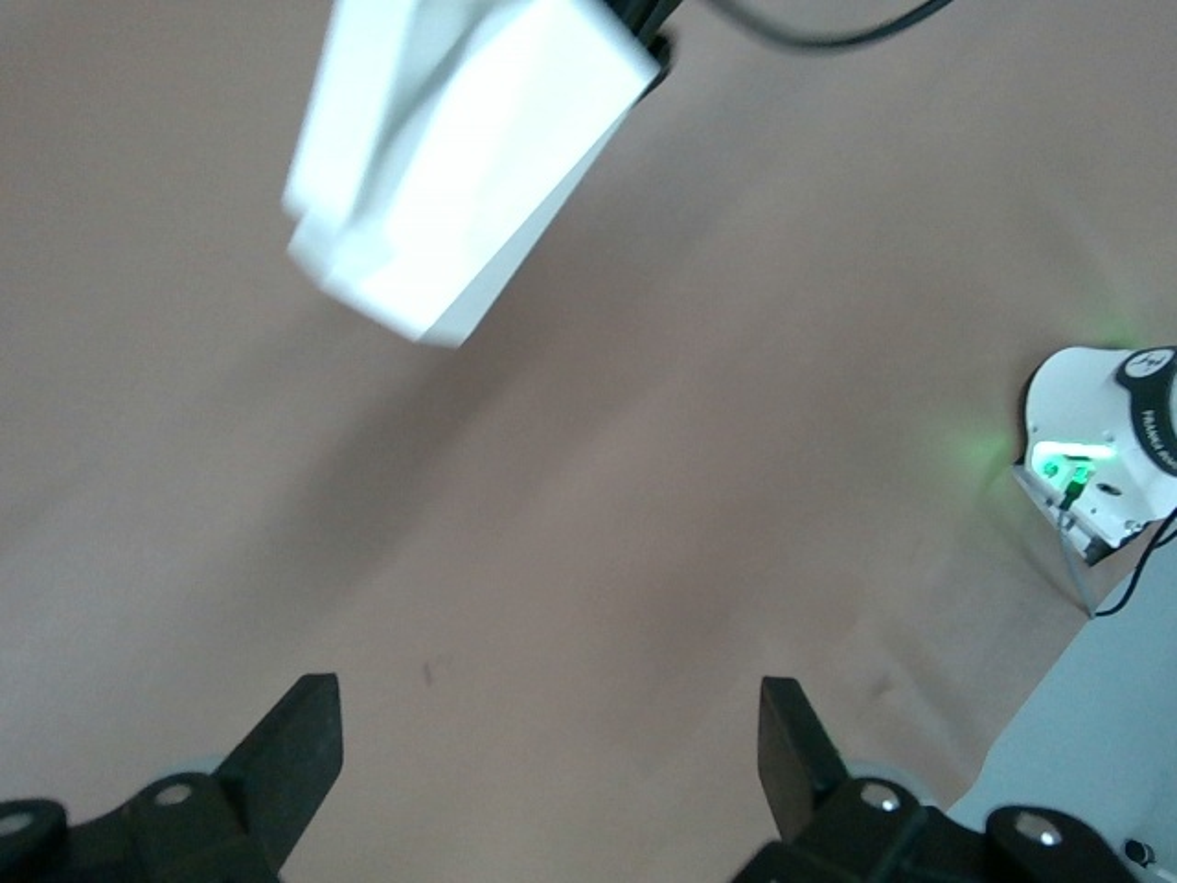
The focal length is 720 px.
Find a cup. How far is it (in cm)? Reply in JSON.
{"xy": [462, 166], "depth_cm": 25.3}
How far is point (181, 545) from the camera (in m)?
0.554
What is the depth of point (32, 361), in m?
0.528
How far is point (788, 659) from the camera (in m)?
0.691
